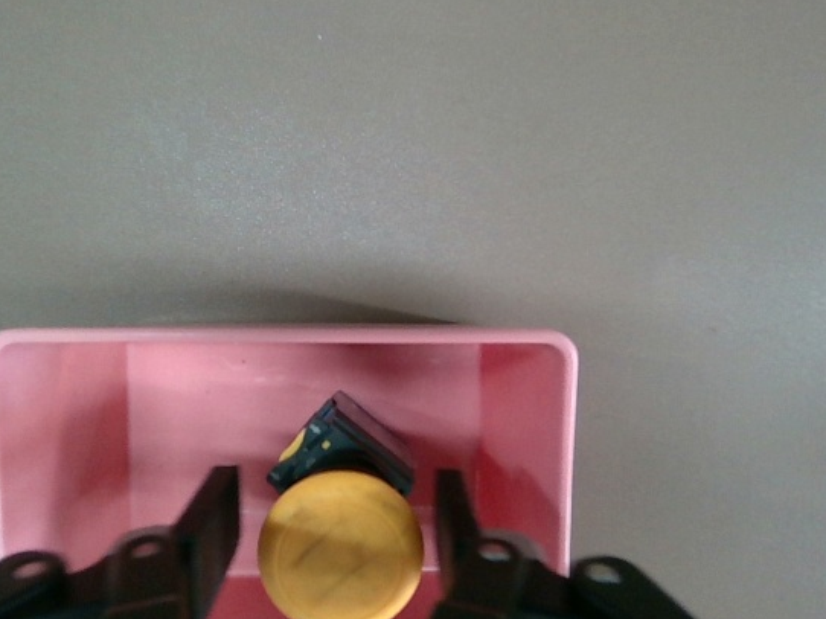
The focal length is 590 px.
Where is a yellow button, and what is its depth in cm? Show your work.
Position in the image: (340, 546)
Edges: (259, 553), (422, 553)
Span in the image = 422 - 259 = 163 px
Physical span ~ 3.7 cm
Distance from the camera = focal length * physical span / span in the image = 590 * 3.7 / 163 = 13.4 cm
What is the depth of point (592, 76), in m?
0.211
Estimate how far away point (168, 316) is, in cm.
20.7
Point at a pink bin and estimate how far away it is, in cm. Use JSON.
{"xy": [107, 421], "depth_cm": 19.1}
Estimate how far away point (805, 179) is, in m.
0.218
